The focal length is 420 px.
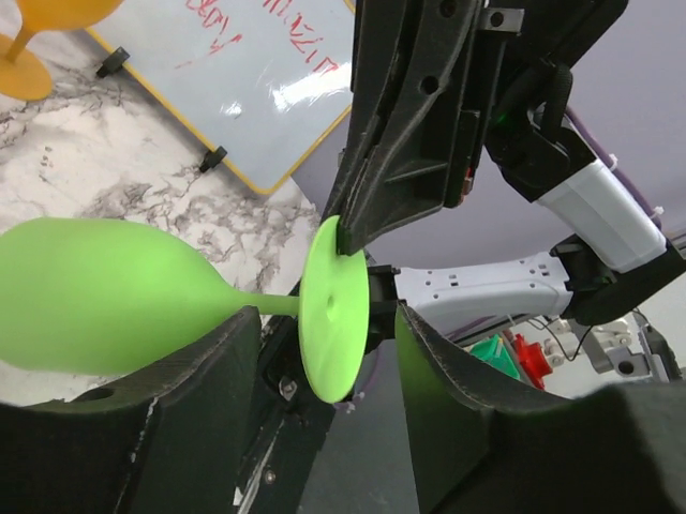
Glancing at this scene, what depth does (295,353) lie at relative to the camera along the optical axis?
52.2cm

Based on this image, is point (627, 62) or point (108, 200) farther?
point (627, 62)

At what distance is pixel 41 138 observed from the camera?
0.382 m

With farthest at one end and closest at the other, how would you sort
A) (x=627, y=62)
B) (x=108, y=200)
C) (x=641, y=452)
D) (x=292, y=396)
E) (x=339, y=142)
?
(x=339, y=142) → (x=627, y=62) → (x=292, y=396) → (x=108, y=200) → (x=641, y=452)

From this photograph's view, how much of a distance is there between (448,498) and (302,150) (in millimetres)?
570

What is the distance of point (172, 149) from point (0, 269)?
386mm

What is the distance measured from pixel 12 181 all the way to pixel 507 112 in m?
0.395

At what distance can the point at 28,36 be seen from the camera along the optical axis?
1.194 feet

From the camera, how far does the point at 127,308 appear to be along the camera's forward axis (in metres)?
0.164

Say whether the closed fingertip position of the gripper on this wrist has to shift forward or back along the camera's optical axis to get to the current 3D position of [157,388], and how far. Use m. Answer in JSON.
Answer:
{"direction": "back", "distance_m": 0.072}

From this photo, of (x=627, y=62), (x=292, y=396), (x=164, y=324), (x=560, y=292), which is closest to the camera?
(x=164, y=324)

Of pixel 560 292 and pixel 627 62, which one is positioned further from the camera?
pixel 627 62

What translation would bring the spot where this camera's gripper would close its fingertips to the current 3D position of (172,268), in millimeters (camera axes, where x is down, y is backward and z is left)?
(-16, -23, 65)

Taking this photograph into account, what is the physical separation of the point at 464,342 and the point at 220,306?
28.27 inches

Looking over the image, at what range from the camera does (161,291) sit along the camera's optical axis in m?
0.168

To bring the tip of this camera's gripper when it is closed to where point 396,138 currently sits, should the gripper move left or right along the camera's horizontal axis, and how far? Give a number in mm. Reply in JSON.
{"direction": "right", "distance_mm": 28}

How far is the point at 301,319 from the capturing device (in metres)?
0.138

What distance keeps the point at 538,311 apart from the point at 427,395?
0.436m

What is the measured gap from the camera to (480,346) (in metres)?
0.999

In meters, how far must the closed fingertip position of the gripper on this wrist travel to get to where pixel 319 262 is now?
0.020

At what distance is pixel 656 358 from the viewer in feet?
1.828

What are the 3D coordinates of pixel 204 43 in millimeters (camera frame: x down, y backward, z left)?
(-270, -513, 176)

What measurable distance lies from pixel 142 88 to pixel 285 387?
16.20 inches

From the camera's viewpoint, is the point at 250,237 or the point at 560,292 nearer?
the point at 560,292

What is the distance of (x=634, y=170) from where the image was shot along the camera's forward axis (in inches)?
26.00

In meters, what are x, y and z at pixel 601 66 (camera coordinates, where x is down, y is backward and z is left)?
(-0.281, -0.596, -0.367)

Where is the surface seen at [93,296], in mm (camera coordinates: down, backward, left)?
(13, -162, 99)
